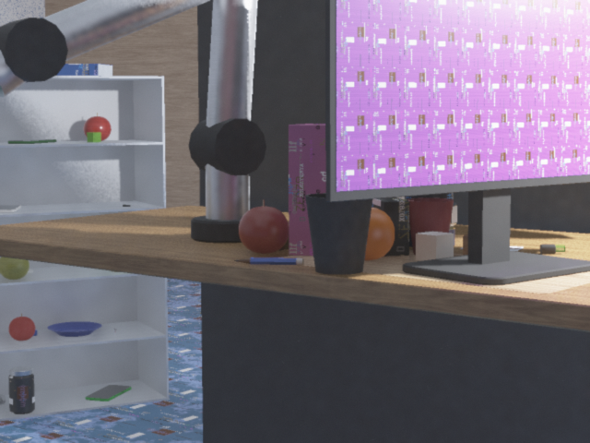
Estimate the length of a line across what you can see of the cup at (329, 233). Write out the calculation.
True size ≈ 7.4 cm
Edge pixels: (310, 231), (366, 239)
Size in pixels = √((366 − 310)² + (239 − 231)²) = 57 px
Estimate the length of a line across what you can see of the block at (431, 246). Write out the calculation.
True size ≈ 5.2 cm
Edge pixels: (416, 246), (453, 246)
Size in pixels = 453 − 416 = 37 px
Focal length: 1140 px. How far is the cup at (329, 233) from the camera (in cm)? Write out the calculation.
Depth = focal length × true size / size in pixels = 1140 × 7.4 / 57 = 148.0 cm
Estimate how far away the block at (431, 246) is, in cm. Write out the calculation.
Depth = focal length × true size / size in pixels = 1140 × 5.2 / 37 = 160.2 cm
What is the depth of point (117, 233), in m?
1.95
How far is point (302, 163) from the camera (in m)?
1.64
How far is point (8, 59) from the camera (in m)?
1.62
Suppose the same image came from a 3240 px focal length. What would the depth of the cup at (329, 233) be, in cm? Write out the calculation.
Depth = focal length × true size / size in pixels = 3240 × 7.4 / 57 = 420.6 cm
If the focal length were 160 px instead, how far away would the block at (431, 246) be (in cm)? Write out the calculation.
Depth = focal length × true size / size in pixels = 160 × 5.2 / 37 = 22.5 cm
